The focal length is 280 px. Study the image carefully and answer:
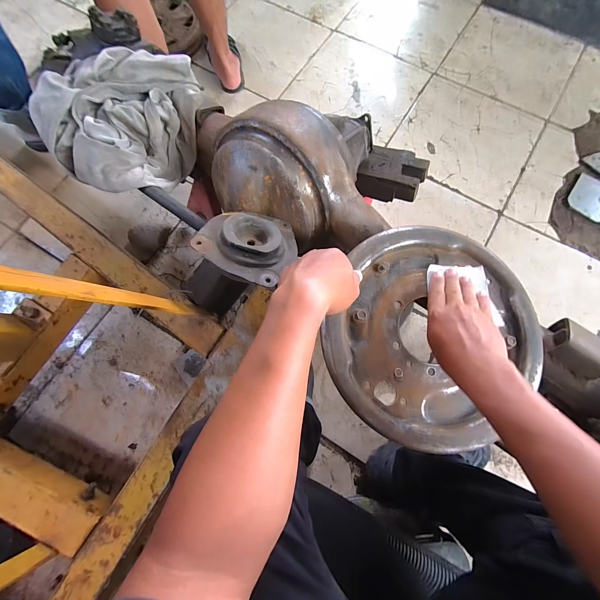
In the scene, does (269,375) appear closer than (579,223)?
Yes

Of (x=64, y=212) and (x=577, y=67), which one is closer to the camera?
(x=64, y=212)

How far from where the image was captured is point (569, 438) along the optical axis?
0.237 m

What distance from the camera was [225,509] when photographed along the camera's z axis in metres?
0.187

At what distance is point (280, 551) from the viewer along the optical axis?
264 mm

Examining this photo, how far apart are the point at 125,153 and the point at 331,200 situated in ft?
1.101

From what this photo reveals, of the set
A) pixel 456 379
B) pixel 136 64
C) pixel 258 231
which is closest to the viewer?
pixel 456 379

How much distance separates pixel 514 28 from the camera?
993 millimetres

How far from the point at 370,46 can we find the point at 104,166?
1047 millimetres

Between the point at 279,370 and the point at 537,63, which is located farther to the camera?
the point at 537,63

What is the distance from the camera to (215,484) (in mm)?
190

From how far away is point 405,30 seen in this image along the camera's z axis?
3.341ft

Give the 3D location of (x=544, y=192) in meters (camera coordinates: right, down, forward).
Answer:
(0.728, -0.320, 0.840)

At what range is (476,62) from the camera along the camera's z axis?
970 millimetres

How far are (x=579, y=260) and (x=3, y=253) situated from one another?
5.273ft

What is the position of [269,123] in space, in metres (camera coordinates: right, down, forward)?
(-0.042, -0.247, 0.395)

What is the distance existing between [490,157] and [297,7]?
89.0cm

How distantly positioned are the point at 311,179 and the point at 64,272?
586 millimetres

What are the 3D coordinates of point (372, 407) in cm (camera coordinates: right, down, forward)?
(9.1, 13.4, 35.2)

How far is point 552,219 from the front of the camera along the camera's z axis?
81.6cm

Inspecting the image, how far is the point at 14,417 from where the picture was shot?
66.4 cm

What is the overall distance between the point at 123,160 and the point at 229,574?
1.756 ft

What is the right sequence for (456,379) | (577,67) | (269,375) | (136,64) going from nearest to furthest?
(269,375), (456,379), (136,64), (577,67)
